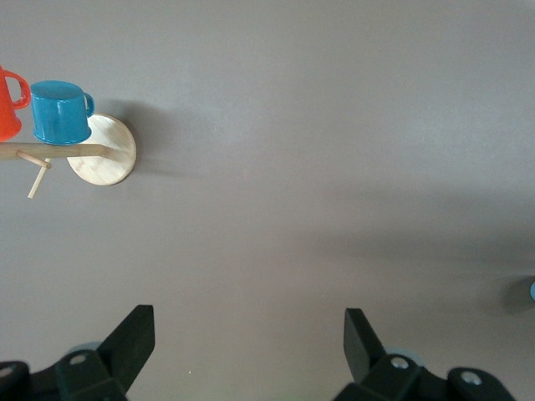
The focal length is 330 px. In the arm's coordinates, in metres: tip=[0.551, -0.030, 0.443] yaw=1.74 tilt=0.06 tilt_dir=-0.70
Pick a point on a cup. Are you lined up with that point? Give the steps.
Cup: pixel (62, 108)
Where the gripper would land: (275, 207)
Gap right in the picture ≈ -0.283 m
Gap up in the picture ≈ 0.164 m
Picture right, in the arm's axes = (cos(yaw), sin(yaw)) = (cos(1.74), sin(1.74)) = (-0.168, 0.986)
Picture up, in the arm's axes = (-sin(yaw), cos(yaw)) = (-0.986, -0.168)
Move = gap right × picture right + gap up × picture up = -0.283 × (-0.168, 0.986) + 0.164 × (-0.986, -0.168) = (-0.114, -0.307) m
Target = tip + move = (0.551, -0.030) + (-0.114, -0.307) = (0.437, -0.337) m
Length of the move = √((-0.114)² + (-0.307)²) = 0.327 m
Lined up (within 0.02 m)? 0.327 ≥ 0.02, so no
